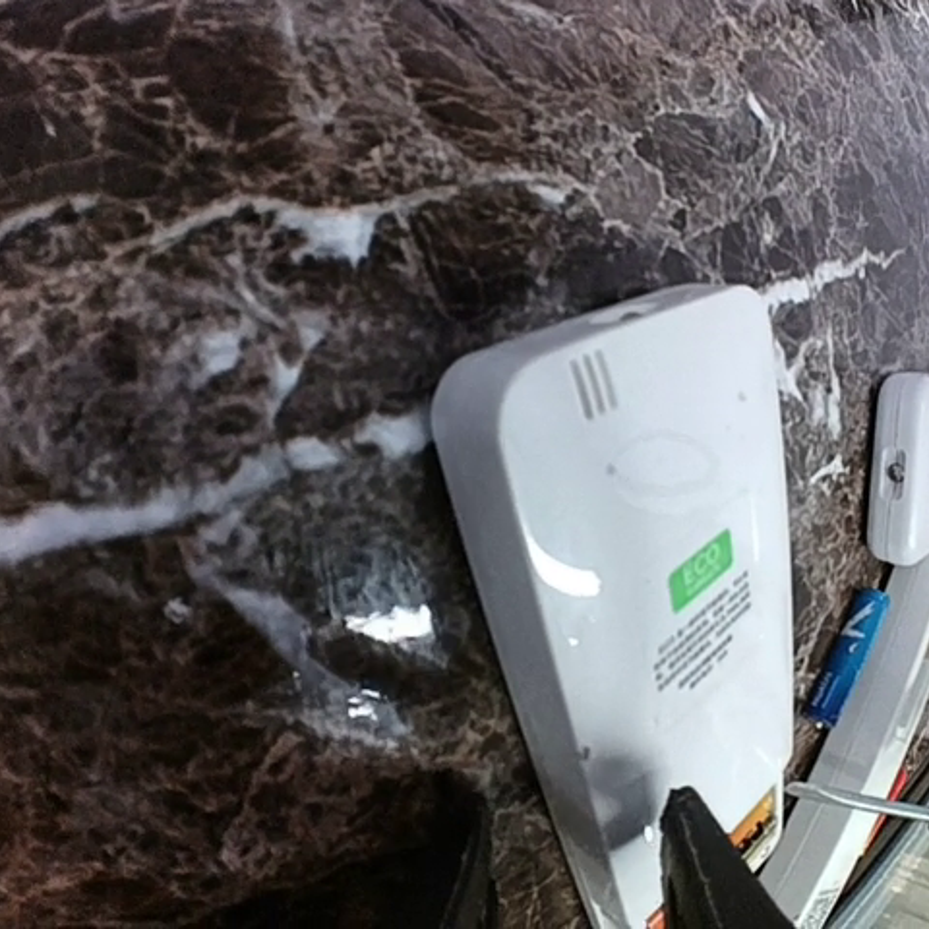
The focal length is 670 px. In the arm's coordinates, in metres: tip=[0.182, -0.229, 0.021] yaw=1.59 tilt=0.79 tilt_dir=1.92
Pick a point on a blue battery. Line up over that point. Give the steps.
Blue battery: at (844, 662)
Where the gripper would land: (580, 819)
Offset right in the image ≈ 0.106 m
Offset up in the image ≈ -0.016 m, after correcting for the viewing angle (in raw pixels, the point is above the landing spot)
Image right, in the arm's axes = (cos(yaw), sin(yaw)) = (cos(1.59), sin(1.59)) = (-0.019, 1.000)
Image up, in the arm's axes = (-sin(yaw), cos(yaw)) = (-1.000, -0.019)
Move = offset right × image right + offset up × image up = 0.106 × (-0.019, 1.000) + (-0.016) × (-1.000, -0.019) = (0.014, 0.106) m
Target = tip + move = (0.182, -0.229) + (0.014, 0.106) = (0.196, -0.123) m
Length of the move = √(0.014² + 0.106²) = 0.107 m
Lined up before the move (within 0.02 m)? 0.107 ≥ 0.02, so no
